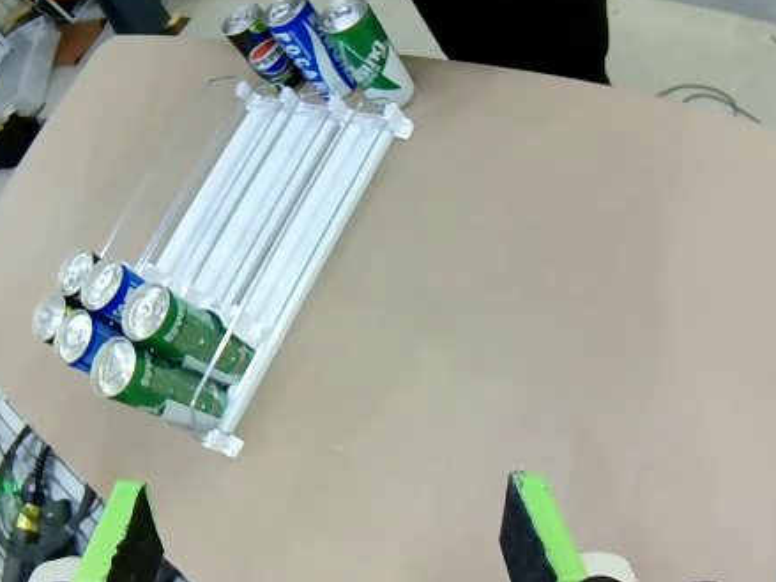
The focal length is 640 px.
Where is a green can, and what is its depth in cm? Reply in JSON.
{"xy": [163, 324], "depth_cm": 50.4}
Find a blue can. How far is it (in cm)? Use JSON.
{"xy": [105, 291], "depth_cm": 54.9}
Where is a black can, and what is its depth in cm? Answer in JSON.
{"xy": [246, 29], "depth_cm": 67.3}
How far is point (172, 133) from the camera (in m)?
0.839
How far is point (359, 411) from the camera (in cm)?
55.2
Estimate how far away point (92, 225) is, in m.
0.843
